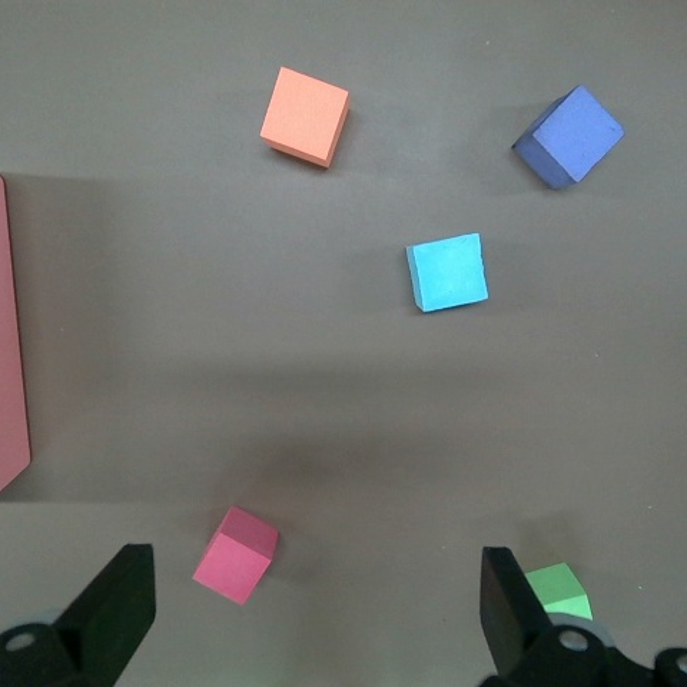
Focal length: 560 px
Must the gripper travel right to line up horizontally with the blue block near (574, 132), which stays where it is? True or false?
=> True.
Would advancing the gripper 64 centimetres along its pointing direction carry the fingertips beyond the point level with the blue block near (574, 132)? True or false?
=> True.
